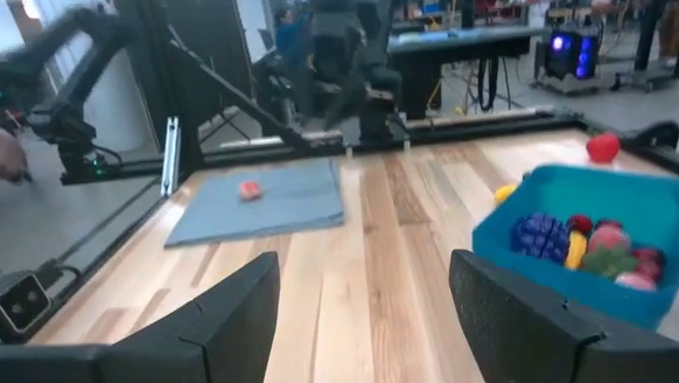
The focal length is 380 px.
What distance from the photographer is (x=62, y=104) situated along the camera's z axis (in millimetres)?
680

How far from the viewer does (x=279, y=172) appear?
2.177 ft

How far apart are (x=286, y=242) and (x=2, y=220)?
3.231 metres

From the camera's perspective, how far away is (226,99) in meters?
0.700

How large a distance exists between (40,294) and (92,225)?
22.5cm

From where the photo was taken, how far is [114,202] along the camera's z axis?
646 mm

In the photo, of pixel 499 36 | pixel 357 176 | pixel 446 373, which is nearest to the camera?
pixel 446 373

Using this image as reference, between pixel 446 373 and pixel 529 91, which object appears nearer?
pixel 446 373

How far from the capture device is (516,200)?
1.196ft

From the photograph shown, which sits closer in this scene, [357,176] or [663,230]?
[663,230]

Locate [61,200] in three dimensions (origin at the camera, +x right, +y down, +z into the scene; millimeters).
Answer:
(-2187, 68, 2875)

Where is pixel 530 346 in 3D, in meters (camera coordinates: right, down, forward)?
(0.035, 0.029, 0.070)

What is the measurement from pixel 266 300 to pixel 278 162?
645 mm

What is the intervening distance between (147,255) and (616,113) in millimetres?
3993

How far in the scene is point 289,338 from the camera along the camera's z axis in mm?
310

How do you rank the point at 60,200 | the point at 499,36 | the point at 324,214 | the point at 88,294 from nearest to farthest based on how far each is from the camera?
the point at 88,294 < the point at 324,214 < the point at 499,36 < the point at 60,200

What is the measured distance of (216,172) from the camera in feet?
2.341

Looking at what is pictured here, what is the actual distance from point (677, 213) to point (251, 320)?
1.371 feet

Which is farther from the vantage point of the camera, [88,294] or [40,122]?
[40,122]

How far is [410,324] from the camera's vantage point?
311mm

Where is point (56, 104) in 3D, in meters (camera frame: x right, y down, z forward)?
(-0.520, -0.160, 0.675)

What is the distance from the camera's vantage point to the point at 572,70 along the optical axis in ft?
13.157

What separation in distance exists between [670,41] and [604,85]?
0.645m
